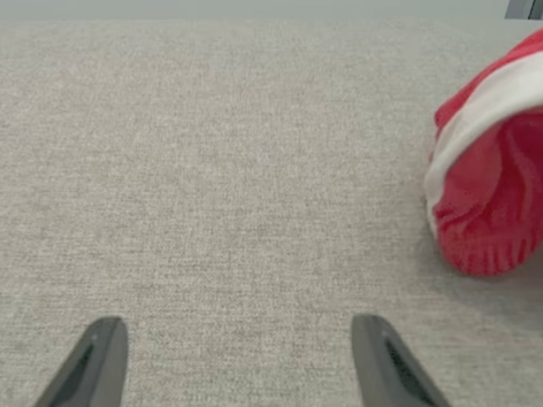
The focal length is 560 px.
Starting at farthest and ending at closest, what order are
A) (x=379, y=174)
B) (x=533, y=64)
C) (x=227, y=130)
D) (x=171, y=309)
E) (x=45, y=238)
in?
(x=227, y=130), (x=379, y=174), (x=45, y=238), (x=171, y=309), (x=533, y=64)

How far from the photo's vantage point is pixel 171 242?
19.0cm

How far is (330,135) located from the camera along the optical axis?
0.809ft

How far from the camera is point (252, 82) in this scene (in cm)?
29.1

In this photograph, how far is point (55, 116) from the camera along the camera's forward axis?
26.3 centimetres

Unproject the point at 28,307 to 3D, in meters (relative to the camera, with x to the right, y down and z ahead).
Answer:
(-0.074, 0.031, 0.167)

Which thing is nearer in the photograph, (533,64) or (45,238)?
(533,64)

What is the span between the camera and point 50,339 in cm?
15.8

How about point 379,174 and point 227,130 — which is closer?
point 379,174

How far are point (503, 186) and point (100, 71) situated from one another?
217 mm

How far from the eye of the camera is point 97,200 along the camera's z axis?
0.21 m

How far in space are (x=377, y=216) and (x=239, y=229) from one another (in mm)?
49

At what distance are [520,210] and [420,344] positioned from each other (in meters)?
0.05

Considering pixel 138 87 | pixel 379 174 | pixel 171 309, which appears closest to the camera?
pixel 171 309

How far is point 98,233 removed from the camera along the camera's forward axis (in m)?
0.19

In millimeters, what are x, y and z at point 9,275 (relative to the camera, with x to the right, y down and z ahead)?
(-84, 23, 178)

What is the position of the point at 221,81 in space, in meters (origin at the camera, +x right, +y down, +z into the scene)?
(-0.025, -0.059, 0.292)

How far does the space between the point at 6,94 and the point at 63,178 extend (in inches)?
3.61

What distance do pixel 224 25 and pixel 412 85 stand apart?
13.6 centimetres

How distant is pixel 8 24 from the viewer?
0.38 meters

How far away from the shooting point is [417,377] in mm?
85

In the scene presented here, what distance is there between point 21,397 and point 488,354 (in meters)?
0.13

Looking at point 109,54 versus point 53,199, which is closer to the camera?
point 53,199
